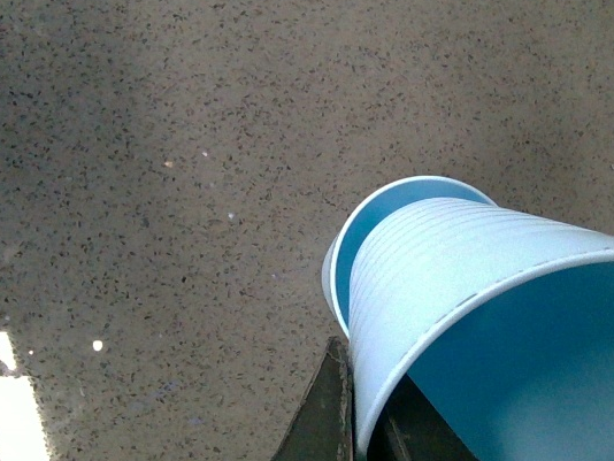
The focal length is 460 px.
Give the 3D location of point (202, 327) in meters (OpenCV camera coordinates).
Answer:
(-0.051, 0.048, 0.226)

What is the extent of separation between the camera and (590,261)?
0.065 meters

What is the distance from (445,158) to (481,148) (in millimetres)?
23

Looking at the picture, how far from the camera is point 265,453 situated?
8.80 inches

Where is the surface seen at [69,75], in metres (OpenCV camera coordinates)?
(-0.118, -0.077, 0.231)

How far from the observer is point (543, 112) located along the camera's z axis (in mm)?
271

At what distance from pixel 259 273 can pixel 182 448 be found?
0.304 feet

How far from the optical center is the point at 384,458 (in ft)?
0.238

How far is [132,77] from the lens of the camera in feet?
0.772

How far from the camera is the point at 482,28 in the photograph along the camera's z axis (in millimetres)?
270

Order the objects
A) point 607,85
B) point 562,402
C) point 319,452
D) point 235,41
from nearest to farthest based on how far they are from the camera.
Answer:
point 319,452 → point 562,402 → point 235,41 → point 607,85

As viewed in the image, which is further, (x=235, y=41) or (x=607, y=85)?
(x=607, y=85)

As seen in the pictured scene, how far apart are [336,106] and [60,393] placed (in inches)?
7.83

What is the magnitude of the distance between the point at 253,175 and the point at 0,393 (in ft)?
0.515

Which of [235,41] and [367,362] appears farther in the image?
[235,41]

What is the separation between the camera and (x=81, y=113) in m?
0.230

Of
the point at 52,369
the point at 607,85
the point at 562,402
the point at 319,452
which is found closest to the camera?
the point at 319,452

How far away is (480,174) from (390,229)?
14.3 centimetres

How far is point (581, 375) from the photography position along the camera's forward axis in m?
0.123

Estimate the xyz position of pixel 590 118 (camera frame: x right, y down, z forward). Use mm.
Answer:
(173, -68, 276)

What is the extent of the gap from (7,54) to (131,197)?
91 mm

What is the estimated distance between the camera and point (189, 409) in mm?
221

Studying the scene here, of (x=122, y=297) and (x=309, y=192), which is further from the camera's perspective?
(x=309, y=192)
